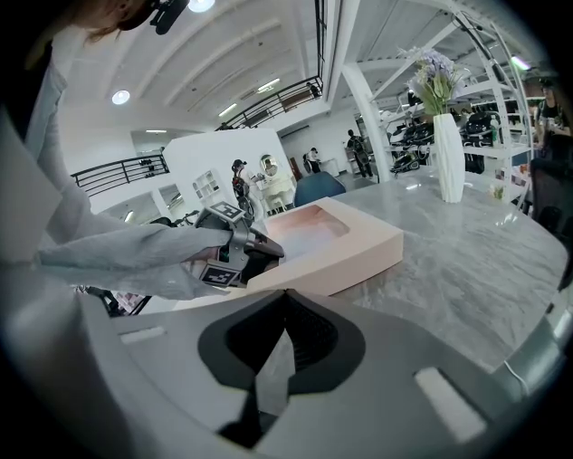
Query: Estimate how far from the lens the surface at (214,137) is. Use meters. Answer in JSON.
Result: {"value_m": 3.071}
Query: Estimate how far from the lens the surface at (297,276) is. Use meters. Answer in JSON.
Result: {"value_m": 0.172}
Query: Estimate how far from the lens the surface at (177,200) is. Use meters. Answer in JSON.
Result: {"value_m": 4.907}
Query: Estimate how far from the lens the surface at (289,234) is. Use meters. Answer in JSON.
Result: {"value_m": 0.419}
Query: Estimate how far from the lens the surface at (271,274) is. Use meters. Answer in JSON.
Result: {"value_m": 0.192}
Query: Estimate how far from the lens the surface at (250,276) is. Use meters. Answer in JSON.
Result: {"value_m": 0.260}
